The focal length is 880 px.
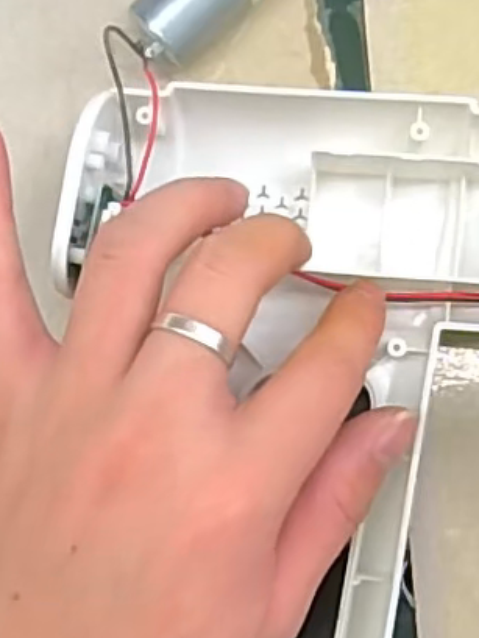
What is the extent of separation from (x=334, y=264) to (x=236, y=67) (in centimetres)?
7.1

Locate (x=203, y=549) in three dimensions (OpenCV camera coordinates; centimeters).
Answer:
(-0.7, 4.8, 18.3)

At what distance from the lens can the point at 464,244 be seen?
0.853 feet

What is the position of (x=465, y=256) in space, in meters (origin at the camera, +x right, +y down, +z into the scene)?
(0.068, -0.019, 0.260)

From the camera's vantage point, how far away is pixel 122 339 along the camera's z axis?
0.196 metres

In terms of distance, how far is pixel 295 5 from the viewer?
27.7 centimetres

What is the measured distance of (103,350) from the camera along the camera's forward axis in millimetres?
195

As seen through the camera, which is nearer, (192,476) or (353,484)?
(192,476)

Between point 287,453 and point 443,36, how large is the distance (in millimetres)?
150

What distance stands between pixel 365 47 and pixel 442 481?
0.446 ft

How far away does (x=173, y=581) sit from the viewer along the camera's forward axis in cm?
18.2

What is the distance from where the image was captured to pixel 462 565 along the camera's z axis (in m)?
0.253

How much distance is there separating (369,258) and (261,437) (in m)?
0.090

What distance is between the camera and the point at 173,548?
0.182m

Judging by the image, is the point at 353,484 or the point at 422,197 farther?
the point at 422,197

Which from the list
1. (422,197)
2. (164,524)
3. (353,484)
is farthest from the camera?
(422,197)

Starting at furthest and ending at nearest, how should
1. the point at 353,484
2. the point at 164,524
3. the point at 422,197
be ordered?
the point at 422,197 > the point at 353,484 > the point at 164,524

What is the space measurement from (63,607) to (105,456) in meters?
0.033

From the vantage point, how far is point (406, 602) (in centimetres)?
25.6

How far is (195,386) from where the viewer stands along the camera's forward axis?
0.190m

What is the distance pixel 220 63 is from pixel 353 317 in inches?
4.05

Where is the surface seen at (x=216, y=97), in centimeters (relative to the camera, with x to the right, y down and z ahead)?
(-0.7, -6.5, 25.6)
